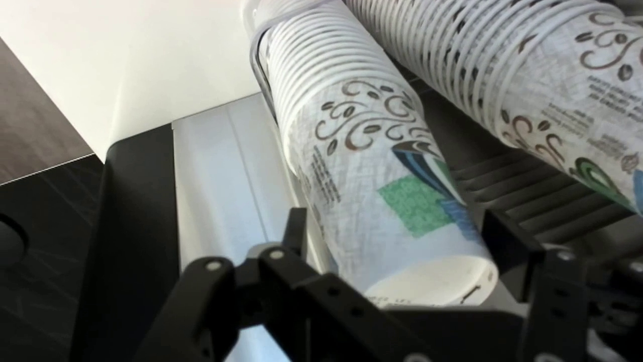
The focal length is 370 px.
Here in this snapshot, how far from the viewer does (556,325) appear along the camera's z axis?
0.261 ft

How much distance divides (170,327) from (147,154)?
12.22 inches

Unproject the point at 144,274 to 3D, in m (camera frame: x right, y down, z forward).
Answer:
(-0.126, 0.065, 0.260)

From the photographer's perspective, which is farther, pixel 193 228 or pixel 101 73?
pixel 101 73

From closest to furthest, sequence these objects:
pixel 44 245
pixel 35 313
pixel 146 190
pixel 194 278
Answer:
pixel 194 278
pixel 146 190
pixel 44 245
pixel 35 313

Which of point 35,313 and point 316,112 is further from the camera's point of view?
point 35,313

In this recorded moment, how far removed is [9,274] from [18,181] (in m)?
0.51

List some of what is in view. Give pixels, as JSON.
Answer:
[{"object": "clear holder", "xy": [257, 61]}]

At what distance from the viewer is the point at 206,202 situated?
298 mm

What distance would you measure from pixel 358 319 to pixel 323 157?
0.354 feet

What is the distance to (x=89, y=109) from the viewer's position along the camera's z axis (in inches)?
14.08

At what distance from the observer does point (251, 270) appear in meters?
0.12

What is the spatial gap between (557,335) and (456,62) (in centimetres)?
19.6

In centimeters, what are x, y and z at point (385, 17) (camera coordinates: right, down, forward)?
(4.9, -13.1, 29.4)

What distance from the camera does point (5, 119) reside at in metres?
1.12

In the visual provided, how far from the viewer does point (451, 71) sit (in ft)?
0.79

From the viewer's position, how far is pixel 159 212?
29.9cm

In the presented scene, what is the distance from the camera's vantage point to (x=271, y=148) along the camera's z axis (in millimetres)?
333
